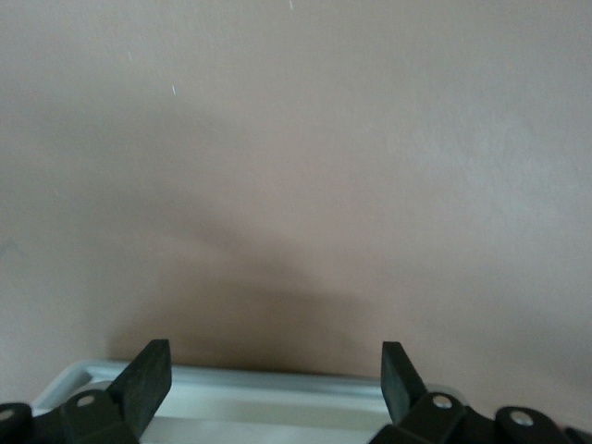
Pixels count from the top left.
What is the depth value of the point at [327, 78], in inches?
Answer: approximately 9.4 in
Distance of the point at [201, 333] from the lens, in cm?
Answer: approximately 29.0 cm
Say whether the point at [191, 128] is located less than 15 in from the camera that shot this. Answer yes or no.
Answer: yes
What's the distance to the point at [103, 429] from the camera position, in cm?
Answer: approximately 8.6 cm
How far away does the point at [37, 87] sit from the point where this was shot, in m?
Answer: approximately 0.243 m
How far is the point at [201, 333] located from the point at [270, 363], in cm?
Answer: approximately 6.2 cm
